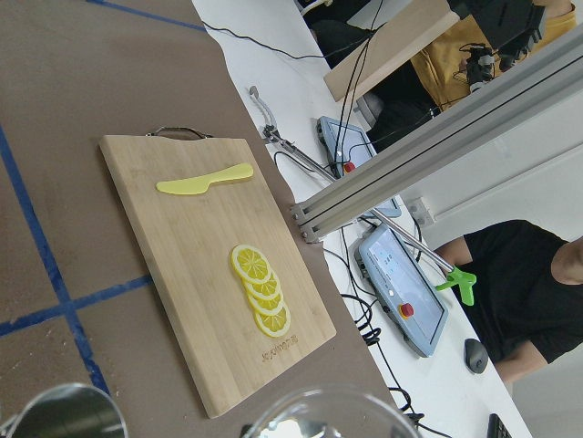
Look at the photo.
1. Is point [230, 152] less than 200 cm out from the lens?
Yes
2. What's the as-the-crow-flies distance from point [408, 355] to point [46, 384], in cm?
Somewhere around 77.1 cm.
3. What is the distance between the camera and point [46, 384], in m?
Estimated at 0.345 m.
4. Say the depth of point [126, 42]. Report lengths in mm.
About 596 mm.
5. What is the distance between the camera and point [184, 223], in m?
Looks like 0.501 m.
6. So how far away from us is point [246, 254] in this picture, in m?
Approximately 0.543 m.
